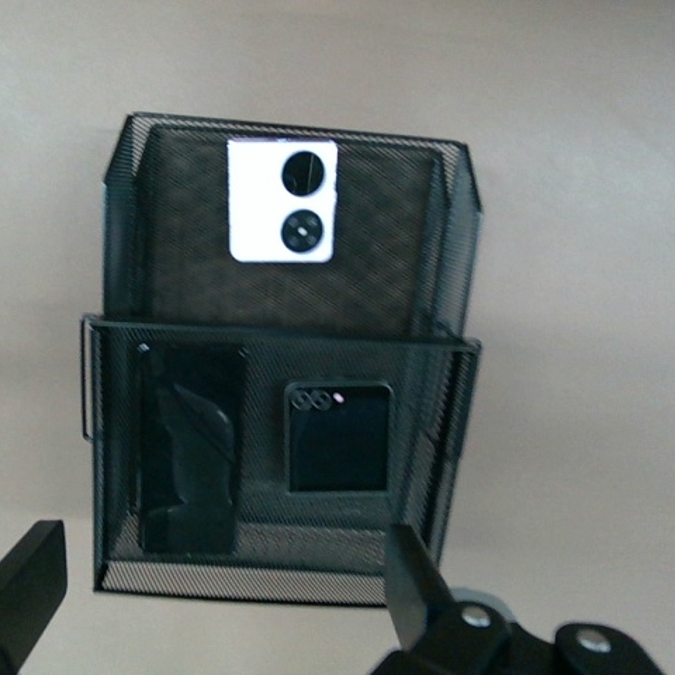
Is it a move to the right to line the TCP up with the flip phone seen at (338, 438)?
Yes.
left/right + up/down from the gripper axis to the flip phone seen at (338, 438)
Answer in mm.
61 mm to the right; 30 mm down.
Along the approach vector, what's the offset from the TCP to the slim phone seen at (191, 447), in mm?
About 213 mm.
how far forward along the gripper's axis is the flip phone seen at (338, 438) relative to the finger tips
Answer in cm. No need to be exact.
About 20 cm.
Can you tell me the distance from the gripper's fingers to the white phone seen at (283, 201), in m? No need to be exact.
About 0.27 m.
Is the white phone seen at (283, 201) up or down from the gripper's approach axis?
Up.
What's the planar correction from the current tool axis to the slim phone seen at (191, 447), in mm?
39 mm to the left; 40 mm down.
